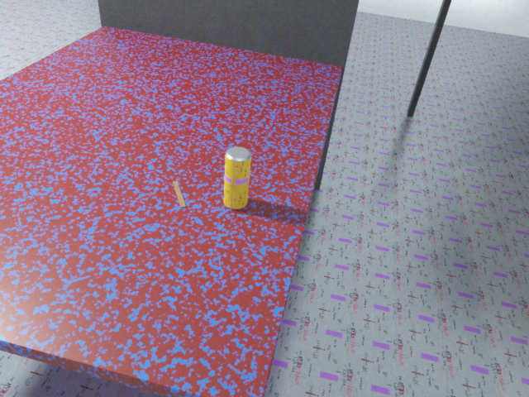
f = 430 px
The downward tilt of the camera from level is 38°.
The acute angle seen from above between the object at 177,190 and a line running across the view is 70°.
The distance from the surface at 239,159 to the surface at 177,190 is 0.19 meters.
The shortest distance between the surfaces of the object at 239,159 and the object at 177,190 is 0.08 meters.
